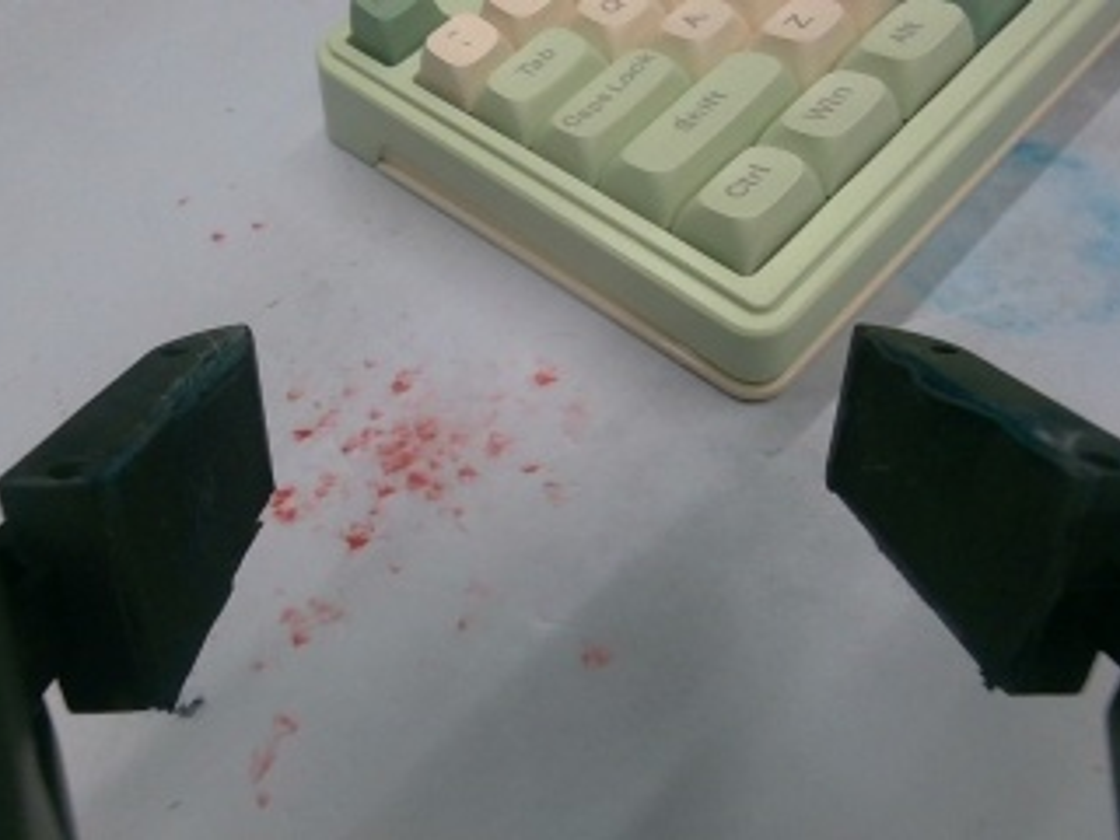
The true width of the Ctrl key near (761, 201) is 0.022 metres.
In camera coordinates, the keyboard near (715, 152) has a depth of 0.142 metres.
